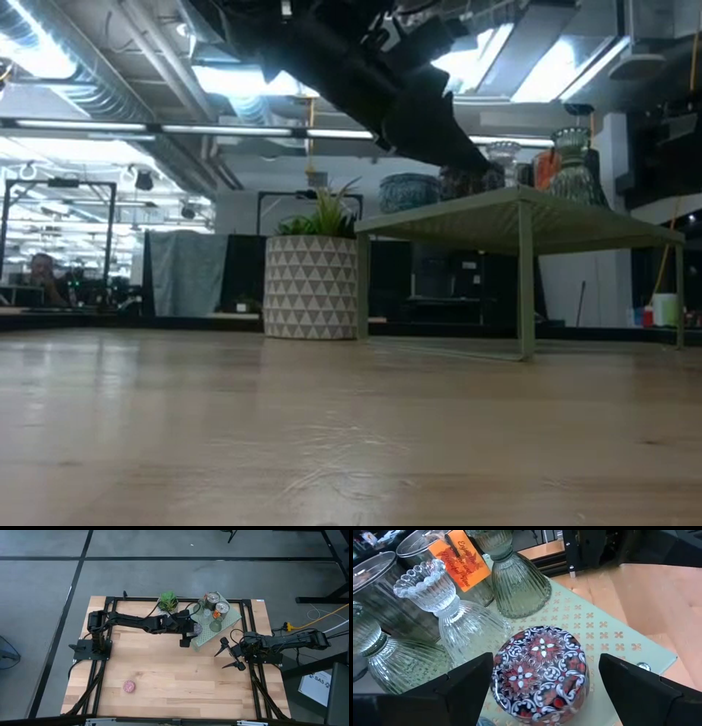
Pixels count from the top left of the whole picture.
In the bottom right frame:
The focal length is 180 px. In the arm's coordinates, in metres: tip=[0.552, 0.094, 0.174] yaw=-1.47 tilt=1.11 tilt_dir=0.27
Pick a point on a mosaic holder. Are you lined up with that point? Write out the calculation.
Mosaic holder: at (540, 672)
Where the gripper would land if it went straight down: (545, 660)
Gap right in the picture: about 0.000 m
Gap up in the picture: about -0.013 m
Picture right, in the arm's axes = (cos(yaw), sin(yaw)) = (cos(-1.47), sin(-1.47)) = (0.101, -0.995)
Picture up, in the arm's axes = (-sin(yaw), cos(yaw)) = (0.995, 0.101)
Move = gap right * picture right + gap up * picture up = 0.000 * (0.101, -0.995) + (-0.013) * (0.995, 0.101) = (-0.013, -0.001) m
New position = tip + move = (0.552, 0.094) + (-0.013, -0.001) = (0.539, 0.093) m
Length of the move = sqrt((-0.013)^2 + (-0.001)^2) = 0.013 m
Lined up (within 0.02 m)? 0.013 < 0.02, so yes
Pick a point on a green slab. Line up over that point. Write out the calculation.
Green slab: at (601, 630)
Where the gripper would land if it went straight down: (545, 660)
Gap right in the picture: about 0.042 m
Gap up in the picture: about 0.041 m
Picture right, in the arm's axes = (cos(yaw), sin(yaw)) = (cos(-1.47), sin(-1.47)) = (0.101, -0.995)
Picture up, in the arm's axes = (-sin(yaw), cos(yaw)) = (0.995, 0.101)
Move = gap right * picture right + gap up * picture up = 0.042 * (0.101, -0.995) + 0.041 * (0.995, 0.101) = (0.045, -0.038) m
New position = tip + move = (0.552, 0.094) + (0.045, -0.038) = (0.597, 0.056) m
Length of the move = sqrt(0.045^2 + (-0.038)^2) = 0.059 m
Already lined up (within 0.02 m)? 0.059 >= 0.02, so no
